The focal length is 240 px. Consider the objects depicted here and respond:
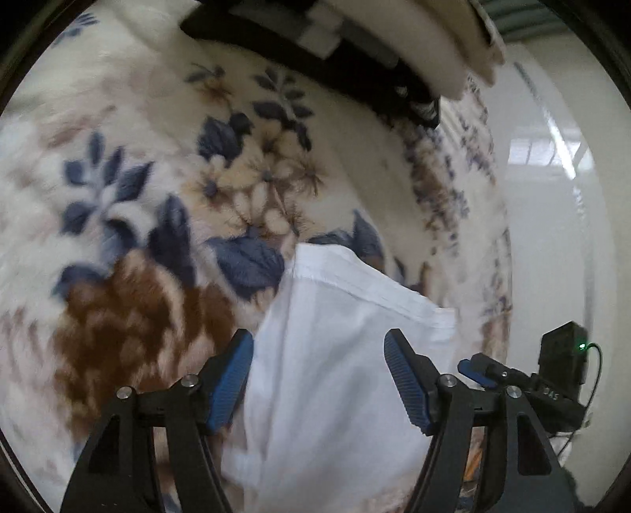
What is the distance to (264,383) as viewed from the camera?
140 millimetres

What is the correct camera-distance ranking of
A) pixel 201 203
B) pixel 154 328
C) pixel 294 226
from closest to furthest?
pixel 154 328 → pixel 201 203 → pixel 294 226

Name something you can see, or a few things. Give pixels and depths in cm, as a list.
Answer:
- fleecy floral blanket [138,178]: 10.6 cm
- white garment [335,355]: 17.4 cm

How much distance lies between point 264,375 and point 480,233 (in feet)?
1.47

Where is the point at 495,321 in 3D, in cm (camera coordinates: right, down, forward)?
(43.0, 13.0, 46.5)

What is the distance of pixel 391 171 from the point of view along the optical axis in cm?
23.8

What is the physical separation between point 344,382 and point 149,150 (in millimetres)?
217

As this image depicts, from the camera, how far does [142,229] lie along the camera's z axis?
4.31 inches

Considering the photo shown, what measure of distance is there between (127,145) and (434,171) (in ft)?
1.13

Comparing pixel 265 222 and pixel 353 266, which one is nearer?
pixel 265 222

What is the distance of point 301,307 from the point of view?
158 millimetres

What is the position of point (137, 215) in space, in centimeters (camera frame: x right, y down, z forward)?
(-10.3, -3.0, 10.8)

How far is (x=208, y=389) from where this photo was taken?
0.234 feet

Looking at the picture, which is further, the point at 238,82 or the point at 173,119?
the point at 238,82

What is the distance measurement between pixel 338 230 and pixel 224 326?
0.362 ft

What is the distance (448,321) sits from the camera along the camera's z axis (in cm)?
24.8

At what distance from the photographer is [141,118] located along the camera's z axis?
0.341 feet

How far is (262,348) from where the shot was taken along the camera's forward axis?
0.474ft
